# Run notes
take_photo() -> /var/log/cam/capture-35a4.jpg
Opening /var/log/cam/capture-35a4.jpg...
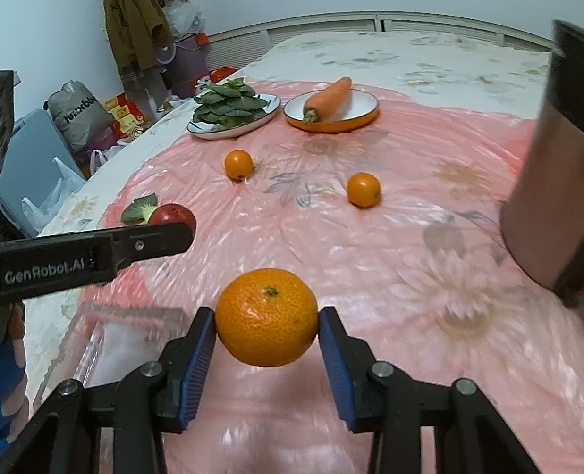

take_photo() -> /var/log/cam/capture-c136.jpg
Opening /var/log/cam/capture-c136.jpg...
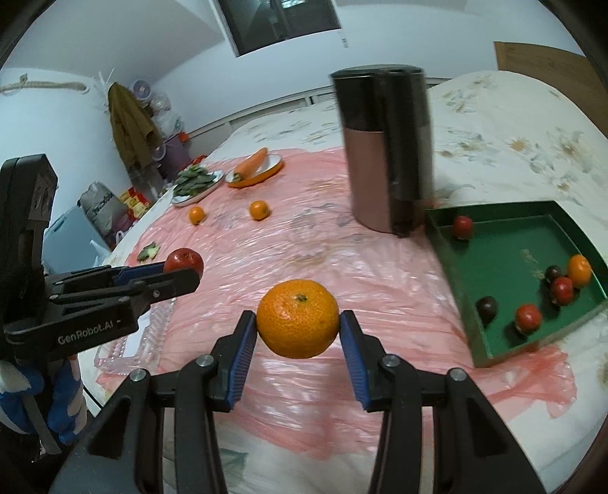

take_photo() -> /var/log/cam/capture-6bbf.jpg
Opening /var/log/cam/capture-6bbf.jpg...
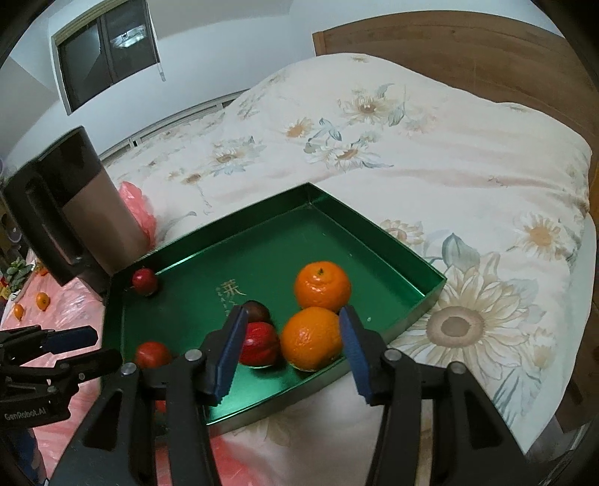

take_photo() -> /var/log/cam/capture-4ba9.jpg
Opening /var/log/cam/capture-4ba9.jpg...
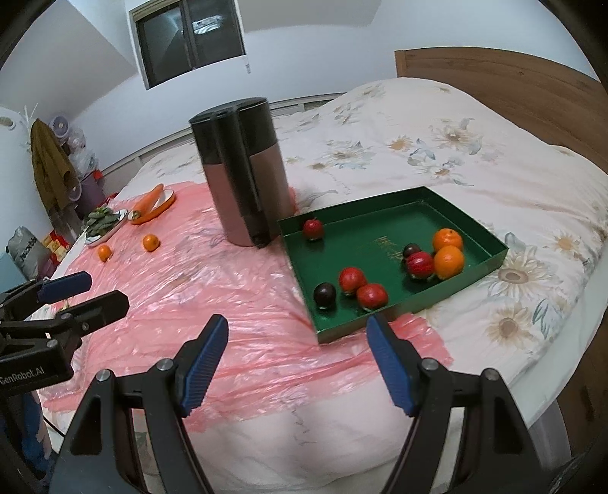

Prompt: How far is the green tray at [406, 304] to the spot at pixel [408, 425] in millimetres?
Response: 121 millimetres

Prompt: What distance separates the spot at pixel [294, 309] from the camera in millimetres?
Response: 260 millimetres

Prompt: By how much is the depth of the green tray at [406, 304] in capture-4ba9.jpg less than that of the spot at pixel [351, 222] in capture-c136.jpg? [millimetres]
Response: 147 millimetres

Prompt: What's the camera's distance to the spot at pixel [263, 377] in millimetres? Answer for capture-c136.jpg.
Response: 197 millimetres

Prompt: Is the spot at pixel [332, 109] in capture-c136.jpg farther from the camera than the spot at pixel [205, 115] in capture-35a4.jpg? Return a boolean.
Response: true

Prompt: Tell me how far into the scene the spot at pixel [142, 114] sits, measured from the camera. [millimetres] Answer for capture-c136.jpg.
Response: 1310 millimetres

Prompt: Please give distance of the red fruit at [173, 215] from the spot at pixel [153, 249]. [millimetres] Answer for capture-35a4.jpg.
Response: 34 millimetres

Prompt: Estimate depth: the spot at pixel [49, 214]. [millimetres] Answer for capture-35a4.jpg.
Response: 958 millimetres

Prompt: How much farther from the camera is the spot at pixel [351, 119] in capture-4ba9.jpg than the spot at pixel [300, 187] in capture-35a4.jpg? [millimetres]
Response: 484 millimetres

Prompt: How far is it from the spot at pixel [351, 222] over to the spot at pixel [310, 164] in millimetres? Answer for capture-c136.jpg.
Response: 260 millimetres

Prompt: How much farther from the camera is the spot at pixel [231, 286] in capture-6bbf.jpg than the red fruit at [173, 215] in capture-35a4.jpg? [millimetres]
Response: 60 millimetres

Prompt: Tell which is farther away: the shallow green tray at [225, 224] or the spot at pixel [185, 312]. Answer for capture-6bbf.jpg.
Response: the shallow green tray at [225, 224]

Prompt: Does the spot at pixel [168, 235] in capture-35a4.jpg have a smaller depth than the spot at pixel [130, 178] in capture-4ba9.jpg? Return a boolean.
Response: true

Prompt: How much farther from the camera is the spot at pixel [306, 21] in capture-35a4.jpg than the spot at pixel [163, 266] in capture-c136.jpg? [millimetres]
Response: 1392 millimetres

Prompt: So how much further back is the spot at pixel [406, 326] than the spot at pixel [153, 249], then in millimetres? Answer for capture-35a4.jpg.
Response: 63 millimetres

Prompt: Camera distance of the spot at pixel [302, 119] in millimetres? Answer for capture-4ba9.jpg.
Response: 1140 millimetres

